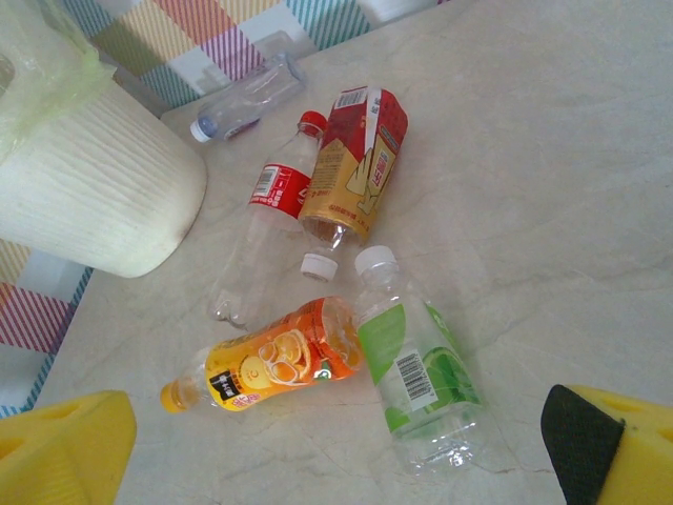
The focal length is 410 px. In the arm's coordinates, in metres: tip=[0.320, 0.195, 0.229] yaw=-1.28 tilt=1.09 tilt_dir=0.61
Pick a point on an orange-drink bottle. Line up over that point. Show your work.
Orange-drink bottle: pixel (309, 347)
Where the gripper would land: (523, 465)
Gap right in the picture ≈ -0.118 m
Gap up in the picture ≈ 0.079 m
Picture right, in the arm's axes = (cos(yaw), sin(yaw)) = (cos(-1.28), sin(-1.28)) = (0.287, -0.958)
Picture up, in the arm's axes = (-sin(yaw), cos(yaw)) = (0.958, 0.287)
Move = gap right × picture right + gap up × picture up = -0.118 × (0.287, -0.958) + 0.079 × (0.958, 0.287) = (0.042, 0.136) m
New position = tip + move = (0.320, 0.195) + (0.042, 0.136) = (0.362, 0.331) m
Distance to move = √(0.042² + 0.136²) = 0.142 m
Already lined up (within 0.02 m)? 0.142 ≥ 0.02, so no
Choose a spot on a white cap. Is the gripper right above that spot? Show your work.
White cap: pixel (376, 255)
Where the gripper would land: (523, 465)
Gap right in the picture ≈ -0.067 m
Gap up in the picture ≈ 0.149 m
Picture right, in the arm's axes = (cos(yaw), sin(yaw)) = (cos(-1.28), sin(-1.28)) = (0.287, -0.958)
Picture up, in the arm's axes = (-sin(yaw), cos(yaw)) = (0.958, 0.287)
Move = gap right × picture right + gap up × picture up = -0.067 × (0.287, -0.958) + 0.149 × (0.958, 0.287) = (0.124, 0.107) m
New position = tip + move = (0.320, 0.195) + (0.124, 0.107) = (0.444, 0.302) m
Distance to move = √(0.124² + 0.107²) = 0.164 m
Lined up (within 0.02 m)? 0.164 ≥ 0.02, so no
